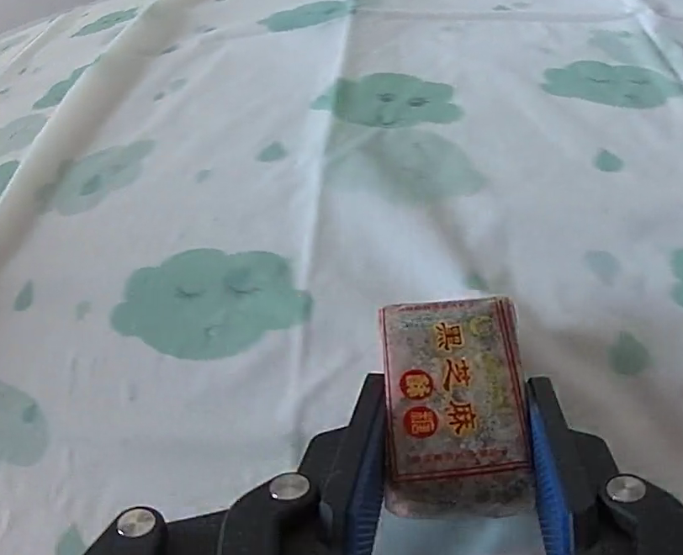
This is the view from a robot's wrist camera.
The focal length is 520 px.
Camera distance of the surface at x=478, y=85 in inches? Use a full sentence.

From the lens, the surface at x=478, y=85 is about 8.7 inches away.

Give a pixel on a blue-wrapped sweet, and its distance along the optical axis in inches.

I don't see a blue-wrapped sweet.

Do you have the sesame snack packet in sight?

yes

